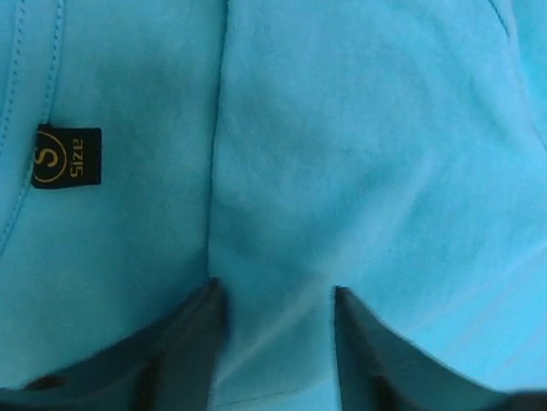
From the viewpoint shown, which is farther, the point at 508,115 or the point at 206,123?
the point at 508,115

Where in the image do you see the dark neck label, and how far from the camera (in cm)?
(65, 155), 12.6 cm

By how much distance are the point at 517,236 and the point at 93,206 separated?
168 millimetres

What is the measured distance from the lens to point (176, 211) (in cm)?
14.7

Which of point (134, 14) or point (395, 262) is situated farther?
point (395, 262)

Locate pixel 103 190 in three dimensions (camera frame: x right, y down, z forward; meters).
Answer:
(-0.047, -0.004, 0.137)

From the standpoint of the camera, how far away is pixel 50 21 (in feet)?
0.396

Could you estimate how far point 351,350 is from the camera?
9.6 cm

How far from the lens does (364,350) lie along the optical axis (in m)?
0.091

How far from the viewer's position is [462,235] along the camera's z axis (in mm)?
190

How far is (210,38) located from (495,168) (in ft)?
0.409

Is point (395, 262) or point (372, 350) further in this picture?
point (395, 262)

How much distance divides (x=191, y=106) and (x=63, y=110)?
0.033 meters

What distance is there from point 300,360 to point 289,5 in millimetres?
121

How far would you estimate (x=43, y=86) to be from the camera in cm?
12.3

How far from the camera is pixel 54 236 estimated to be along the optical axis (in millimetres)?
134

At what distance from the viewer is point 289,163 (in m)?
0.158

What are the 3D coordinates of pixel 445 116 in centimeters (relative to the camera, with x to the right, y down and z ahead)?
(6.3, -3.2, 17.7)
